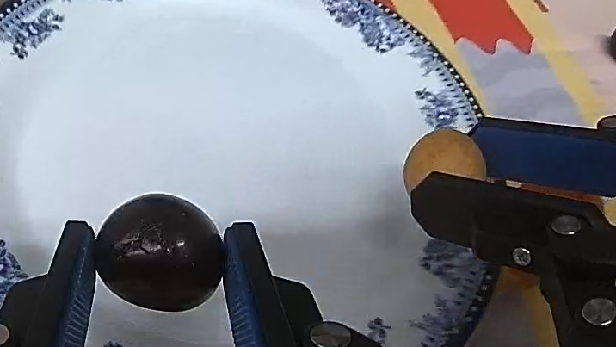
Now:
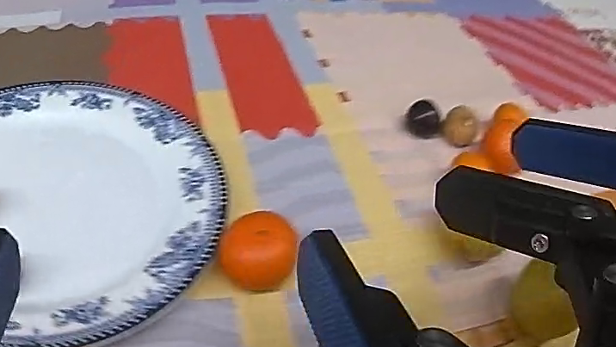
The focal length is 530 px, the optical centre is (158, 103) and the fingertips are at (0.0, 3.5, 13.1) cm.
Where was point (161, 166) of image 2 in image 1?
[385, 86]
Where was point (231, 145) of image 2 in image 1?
[454, 57]
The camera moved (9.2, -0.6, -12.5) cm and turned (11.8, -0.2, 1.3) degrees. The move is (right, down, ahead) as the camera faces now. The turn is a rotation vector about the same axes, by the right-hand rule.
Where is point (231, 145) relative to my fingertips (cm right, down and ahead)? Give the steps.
In image 1: (454, 57)
Lens distortion: too large to triangulate
Depth ≈ 35.1 cm
Right of the camera = (x - centre x) · depth / focal length = (231 - 158) · 35.1 / 530 = 4.8 cm
Down from the camera = (y - centre y) · depth / focal length = (145 - 103) · 35.1 / 530 = 2.8 cm
Offset = (right, down, depth) - fingertips = (4.8, 2.8, 35.1) - (0.0, 3.5, 13.1) = (4.8, -0.7, 22.0) cm
Between the fingers? no
